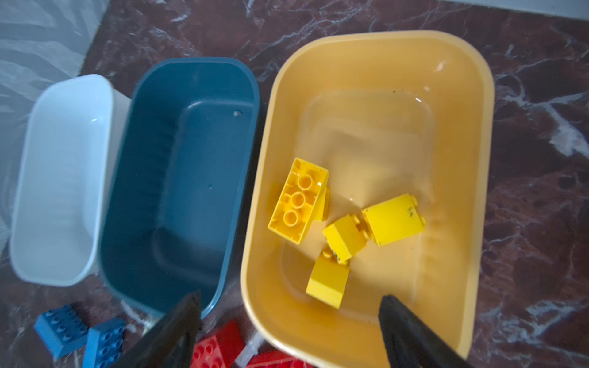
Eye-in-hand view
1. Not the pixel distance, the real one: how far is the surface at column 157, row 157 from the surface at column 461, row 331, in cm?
That's roughly 33.7 centimetres.
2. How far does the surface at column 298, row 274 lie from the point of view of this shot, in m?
The depth is 0.224 metres.
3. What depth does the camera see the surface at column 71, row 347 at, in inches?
Roughly 11.1 inches from the viewpoint.
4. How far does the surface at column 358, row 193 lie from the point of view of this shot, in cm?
Its depth is about 21.7 centimetres.
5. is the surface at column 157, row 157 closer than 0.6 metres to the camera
yes
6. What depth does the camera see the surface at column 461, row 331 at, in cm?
Around 13.1 centimetres.
